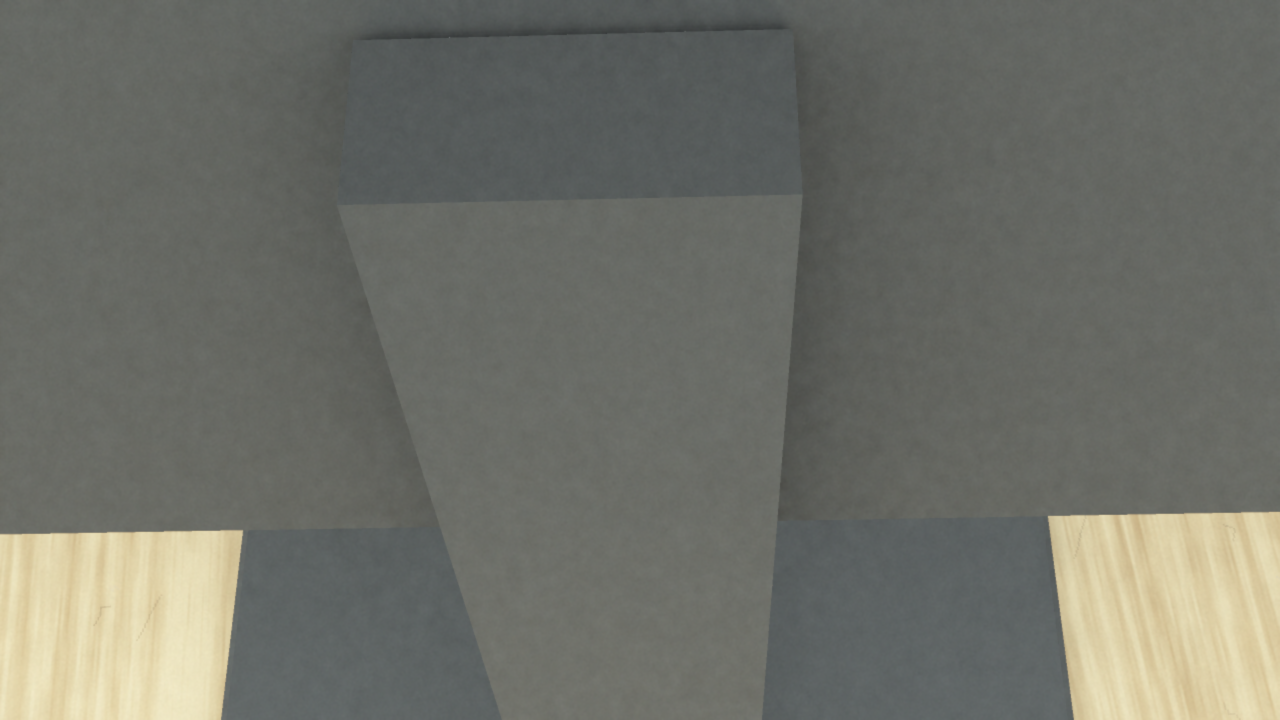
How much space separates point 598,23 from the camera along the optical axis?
0.223 metres

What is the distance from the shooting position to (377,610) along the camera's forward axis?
475 mm

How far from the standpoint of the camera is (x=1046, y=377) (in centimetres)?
30.3

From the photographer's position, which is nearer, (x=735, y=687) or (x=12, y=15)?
(x=12, y=15)

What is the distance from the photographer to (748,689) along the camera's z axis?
14.21 inches

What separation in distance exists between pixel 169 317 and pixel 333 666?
203mm

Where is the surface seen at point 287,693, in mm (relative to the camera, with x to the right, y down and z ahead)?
(-92, 87, 464)

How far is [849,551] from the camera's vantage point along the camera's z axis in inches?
18.83

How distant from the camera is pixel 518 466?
0.272 m

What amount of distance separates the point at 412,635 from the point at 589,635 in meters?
0.147

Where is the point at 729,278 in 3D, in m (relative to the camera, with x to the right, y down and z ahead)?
(0.011, -0.010, 0.225)

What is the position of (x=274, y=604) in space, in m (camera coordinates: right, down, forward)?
(-0.098, 0.065, 0.477)

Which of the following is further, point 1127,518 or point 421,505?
point 1127,518

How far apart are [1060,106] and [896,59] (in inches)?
0.99

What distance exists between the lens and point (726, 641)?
0.337 m

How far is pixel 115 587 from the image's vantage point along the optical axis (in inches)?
19.35

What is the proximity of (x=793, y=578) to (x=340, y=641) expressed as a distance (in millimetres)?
121

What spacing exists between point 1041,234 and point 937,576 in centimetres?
22.4

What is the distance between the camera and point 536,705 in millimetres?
369

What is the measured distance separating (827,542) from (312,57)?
0.282 meters

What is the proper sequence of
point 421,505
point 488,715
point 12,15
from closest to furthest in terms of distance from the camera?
point 12,15, point 421,505, point 488,715

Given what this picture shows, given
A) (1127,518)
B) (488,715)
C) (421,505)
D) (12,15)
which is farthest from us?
(1127,518)

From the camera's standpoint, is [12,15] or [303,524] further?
[303,524]
